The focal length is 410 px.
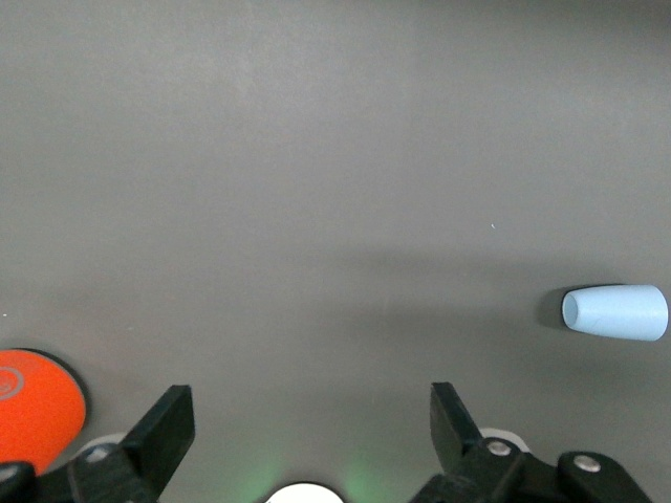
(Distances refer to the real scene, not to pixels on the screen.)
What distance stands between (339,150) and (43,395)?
544 millimetres

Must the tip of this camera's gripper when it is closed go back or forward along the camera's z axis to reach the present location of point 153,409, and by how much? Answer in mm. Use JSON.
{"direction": "back", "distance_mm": 32}

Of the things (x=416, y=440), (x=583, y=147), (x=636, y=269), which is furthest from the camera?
(x=416, y=440)

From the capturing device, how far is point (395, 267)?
58.4 centimetres

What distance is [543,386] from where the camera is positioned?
2.086 feet

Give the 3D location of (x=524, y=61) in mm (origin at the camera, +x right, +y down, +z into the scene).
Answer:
(237, -248, 513)

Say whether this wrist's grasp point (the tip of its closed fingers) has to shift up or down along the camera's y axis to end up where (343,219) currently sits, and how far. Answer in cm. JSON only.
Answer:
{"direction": "up", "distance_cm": 11.3}

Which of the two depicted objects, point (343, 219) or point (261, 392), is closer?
point (343, 219)

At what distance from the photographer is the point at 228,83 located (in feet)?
1.70

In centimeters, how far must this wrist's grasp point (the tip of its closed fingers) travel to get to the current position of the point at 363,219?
42.0

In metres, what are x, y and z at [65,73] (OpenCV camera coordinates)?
(-0.350, -0.234, 0.516)

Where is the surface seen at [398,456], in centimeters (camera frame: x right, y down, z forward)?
(10.0, 33.2, 66.9)

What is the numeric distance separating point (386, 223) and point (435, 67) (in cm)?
21.0

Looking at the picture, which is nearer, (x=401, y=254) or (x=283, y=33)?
(x=283, y=33)

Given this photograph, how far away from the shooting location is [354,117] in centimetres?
53.0

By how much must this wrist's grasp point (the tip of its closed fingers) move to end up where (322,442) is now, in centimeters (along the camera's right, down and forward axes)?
(-1.6, 24.3, 49.7)

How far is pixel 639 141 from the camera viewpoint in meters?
0.54

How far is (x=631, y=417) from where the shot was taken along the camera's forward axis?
0.65 m

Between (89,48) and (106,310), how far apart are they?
1.173 ft

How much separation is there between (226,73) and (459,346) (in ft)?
1.65

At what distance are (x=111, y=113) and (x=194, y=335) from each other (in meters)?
0.33

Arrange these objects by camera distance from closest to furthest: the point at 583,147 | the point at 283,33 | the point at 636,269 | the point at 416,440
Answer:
1. the point at 283,33
2. the point at 583,147
3. the point at 636,269
4. the point at 416,440

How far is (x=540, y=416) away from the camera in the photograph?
649 millimetres

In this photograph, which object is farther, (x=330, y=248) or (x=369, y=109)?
(x=330, y=248)

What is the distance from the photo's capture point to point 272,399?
2.104ft

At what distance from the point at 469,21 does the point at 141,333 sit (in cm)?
62.7

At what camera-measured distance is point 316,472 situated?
677mm
